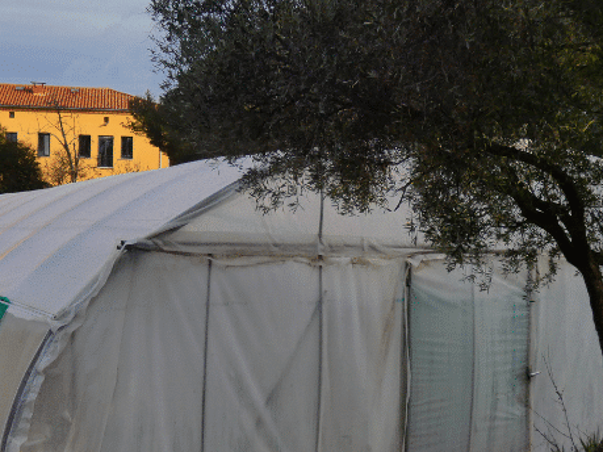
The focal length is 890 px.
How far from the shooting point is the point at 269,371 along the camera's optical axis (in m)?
7.76

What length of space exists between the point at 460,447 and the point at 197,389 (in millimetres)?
2793

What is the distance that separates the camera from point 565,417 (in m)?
9.15

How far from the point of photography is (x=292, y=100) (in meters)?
5.51

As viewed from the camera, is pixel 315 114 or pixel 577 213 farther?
pixel 577 213

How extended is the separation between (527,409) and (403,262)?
2.08 metres

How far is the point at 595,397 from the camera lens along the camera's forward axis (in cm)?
947

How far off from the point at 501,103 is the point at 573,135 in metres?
1.09

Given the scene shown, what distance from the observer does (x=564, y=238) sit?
675 centimetres

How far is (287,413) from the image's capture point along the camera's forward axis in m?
7.81

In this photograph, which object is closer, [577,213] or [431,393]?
[577,213]

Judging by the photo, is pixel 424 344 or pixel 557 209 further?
pixel 424 344

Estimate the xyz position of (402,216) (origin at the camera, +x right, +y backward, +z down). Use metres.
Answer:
(0.97, -8.58, -0.09)

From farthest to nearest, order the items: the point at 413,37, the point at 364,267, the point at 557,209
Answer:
the point at 364,267
the point at 557,209
the point at 413,37

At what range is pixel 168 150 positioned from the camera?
33.7 metres

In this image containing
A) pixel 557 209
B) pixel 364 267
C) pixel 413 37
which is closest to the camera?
pixel 413 37

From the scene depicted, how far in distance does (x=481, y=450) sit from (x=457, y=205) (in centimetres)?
333

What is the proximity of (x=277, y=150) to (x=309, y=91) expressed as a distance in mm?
680

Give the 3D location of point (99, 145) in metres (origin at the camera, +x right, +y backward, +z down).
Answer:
(-10.70, -47.18, -4.27)

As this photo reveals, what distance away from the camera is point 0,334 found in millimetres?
7638

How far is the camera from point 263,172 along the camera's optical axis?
250 inches

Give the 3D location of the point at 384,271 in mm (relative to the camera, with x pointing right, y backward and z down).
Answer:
(776, -8389, 425)

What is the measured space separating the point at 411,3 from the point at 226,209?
3058 millimetres
